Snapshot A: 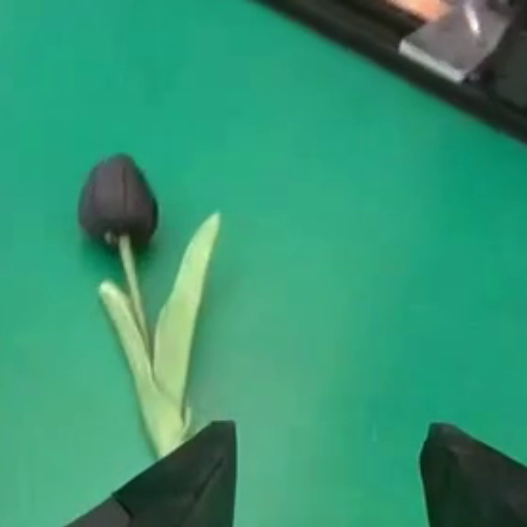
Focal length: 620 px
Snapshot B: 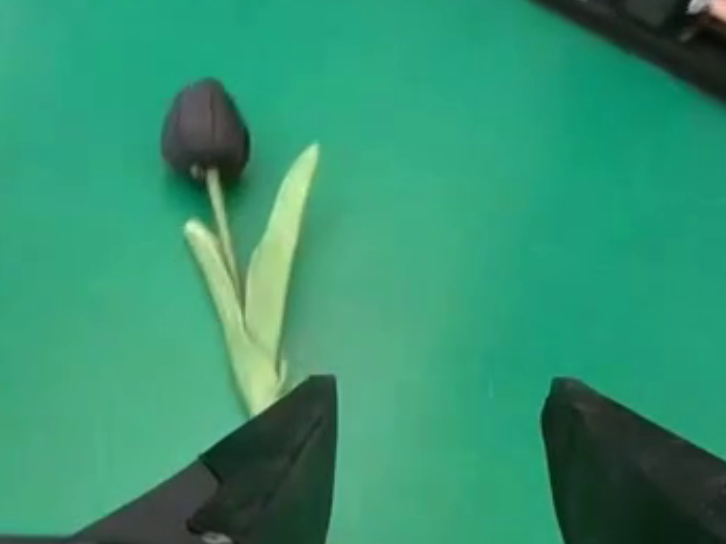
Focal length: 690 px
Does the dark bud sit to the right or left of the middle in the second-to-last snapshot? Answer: left
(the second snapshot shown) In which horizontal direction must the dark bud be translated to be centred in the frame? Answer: right
